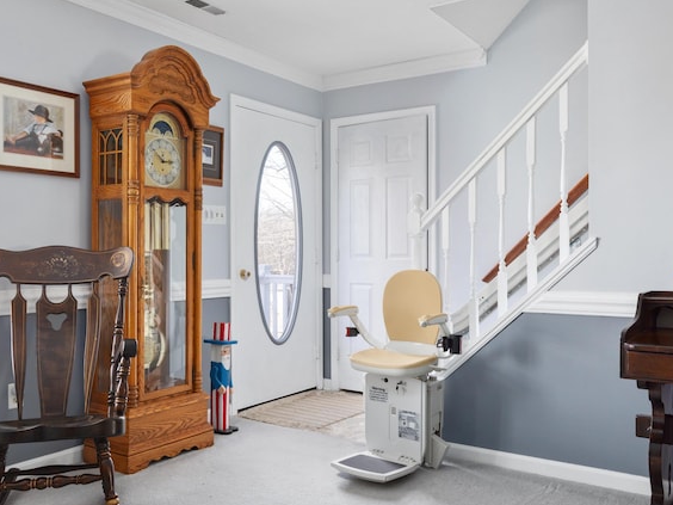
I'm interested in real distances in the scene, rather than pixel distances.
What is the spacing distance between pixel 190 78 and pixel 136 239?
96cm

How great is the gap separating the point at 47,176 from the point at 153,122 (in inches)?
23.7

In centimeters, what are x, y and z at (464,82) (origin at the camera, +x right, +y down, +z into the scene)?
(91, -120, 469)

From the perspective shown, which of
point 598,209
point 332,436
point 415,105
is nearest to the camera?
point 598,209

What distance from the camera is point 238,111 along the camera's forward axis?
4509mm

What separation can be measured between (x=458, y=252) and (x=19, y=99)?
9.63 ft

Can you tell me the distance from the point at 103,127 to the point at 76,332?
107 centimetres

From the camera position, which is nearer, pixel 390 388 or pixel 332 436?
pixel 390 388

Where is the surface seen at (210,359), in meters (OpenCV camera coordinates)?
(-0.80, 0.68, 4.11)

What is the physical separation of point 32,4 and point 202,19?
1031 millimetres

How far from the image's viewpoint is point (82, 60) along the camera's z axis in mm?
3446

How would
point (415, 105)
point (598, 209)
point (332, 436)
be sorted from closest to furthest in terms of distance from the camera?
point (598, 209), point (332, 436), point (415, 105)

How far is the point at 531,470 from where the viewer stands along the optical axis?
3.25m

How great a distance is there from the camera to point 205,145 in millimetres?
4233

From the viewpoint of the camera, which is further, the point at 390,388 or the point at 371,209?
the point at 371,209

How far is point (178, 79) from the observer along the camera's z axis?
3.51m

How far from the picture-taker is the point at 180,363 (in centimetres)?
359

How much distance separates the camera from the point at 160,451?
3377 millimetres

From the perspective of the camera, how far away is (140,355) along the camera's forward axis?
3.34m

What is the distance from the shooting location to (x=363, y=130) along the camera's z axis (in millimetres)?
5131

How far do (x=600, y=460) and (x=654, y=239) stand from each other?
1.06m

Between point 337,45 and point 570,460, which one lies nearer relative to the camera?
point 570,460

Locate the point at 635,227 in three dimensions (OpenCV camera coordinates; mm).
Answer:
(1355, -113, 2997)
